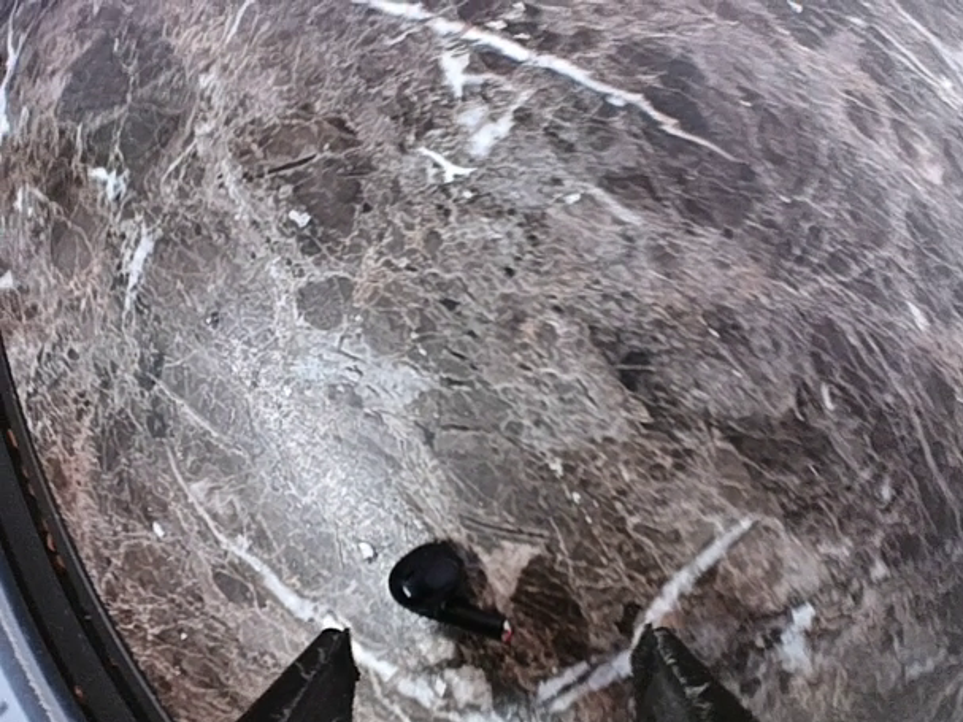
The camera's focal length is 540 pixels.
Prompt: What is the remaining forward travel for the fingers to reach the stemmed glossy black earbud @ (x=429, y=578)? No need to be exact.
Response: Looks like 1 in.

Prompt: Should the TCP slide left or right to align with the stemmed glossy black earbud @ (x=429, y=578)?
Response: Looks like left.

